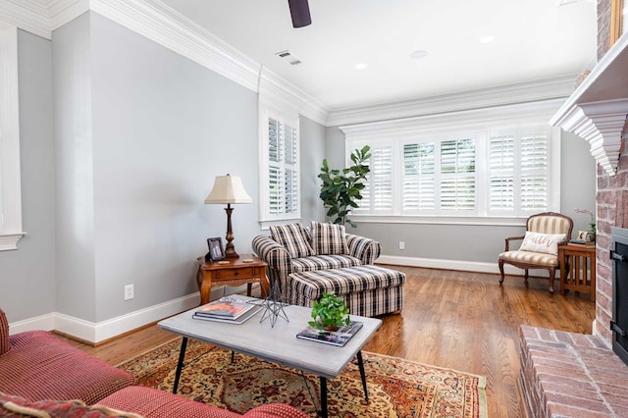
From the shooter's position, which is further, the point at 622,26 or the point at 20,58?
the point at 20,58

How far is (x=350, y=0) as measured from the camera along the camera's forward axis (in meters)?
2.66

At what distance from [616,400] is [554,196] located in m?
3.95

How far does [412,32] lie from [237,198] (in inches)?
92.6

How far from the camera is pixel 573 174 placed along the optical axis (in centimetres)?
432

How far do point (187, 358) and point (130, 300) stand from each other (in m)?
0.87

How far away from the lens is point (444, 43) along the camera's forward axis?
338 cm

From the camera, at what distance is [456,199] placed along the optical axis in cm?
504

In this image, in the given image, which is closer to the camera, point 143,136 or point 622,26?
point 622,26

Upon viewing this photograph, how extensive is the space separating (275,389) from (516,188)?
4.40 meters

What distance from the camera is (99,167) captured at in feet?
8.13

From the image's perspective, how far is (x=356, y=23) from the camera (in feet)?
9.84

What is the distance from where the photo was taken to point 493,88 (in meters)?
4.66

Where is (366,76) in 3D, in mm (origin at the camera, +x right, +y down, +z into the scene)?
(690, -1747, 4246)

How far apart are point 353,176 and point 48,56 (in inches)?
172

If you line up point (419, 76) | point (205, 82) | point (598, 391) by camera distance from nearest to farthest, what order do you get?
point (598, 391) < point (205, 82) < point (419, 76)

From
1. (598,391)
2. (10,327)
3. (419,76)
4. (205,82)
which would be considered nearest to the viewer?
(598,391)

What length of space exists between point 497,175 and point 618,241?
11.3ft

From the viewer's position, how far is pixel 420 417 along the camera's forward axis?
162 centimetres

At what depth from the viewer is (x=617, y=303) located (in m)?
1.63

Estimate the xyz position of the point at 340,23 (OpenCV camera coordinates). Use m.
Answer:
(0.24, -1.72, 2.99)

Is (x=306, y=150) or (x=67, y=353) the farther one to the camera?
(x=306, y=150)

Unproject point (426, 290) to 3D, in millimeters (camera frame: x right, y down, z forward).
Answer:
(1379, 1006, 3967)
